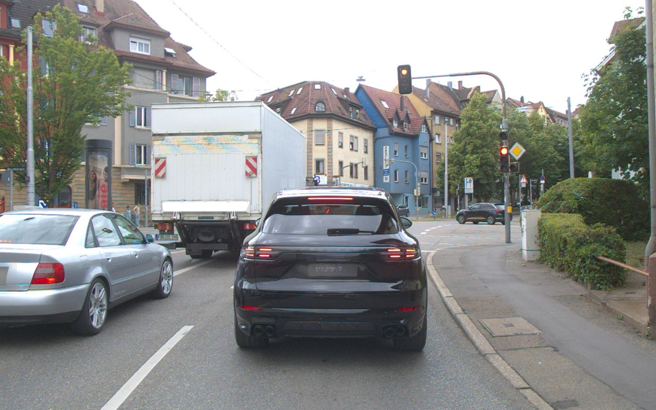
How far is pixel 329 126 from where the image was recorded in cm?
6923

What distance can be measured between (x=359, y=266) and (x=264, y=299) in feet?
3.07

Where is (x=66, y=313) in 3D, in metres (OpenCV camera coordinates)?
(-2.72, 1.07, 6.25)

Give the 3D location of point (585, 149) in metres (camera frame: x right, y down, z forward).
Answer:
(7.31, -1.49, 17.11)

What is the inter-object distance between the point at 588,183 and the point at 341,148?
56.1 metres

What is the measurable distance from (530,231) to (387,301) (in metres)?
8.37

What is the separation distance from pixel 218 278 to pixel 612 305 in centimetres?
703

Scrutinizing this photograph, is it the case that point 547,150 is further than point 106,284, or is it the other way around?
point 547,150

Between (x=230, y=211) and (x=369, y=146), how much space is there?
65.9 meters

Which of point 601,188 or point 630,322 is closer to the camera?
point 630,322

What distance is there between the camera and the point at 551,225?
11.0 meters

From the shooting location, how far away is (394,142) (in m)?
78.7

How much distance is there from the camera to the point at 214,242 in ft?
51.0

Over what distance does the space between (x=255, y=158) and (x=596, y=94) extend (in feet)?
31.7

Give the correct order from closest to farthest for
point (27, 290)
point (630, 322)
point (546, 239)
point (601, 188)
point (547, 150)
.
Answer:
point (27, 290) → point (630, 322) → point (546, 239) → point (601, 188) → point (547, 150)

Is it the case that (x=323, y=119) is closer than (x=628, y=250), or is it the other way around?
(x=628, y=250)

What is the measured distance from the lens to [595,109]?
16.4 m

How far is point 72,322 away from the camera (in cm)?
639

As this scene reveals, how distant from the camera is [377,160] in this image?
7903cm

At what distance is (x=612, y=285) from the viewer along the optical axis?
8.49 m

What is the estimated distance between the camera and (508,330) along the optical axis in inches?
268

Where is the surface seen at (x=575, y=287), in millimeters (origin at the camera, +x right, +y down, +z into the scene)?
(3765, 1192, 9195)

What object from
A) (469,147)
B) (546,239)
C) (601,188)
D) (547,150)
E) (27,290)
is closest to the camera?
(27,290)
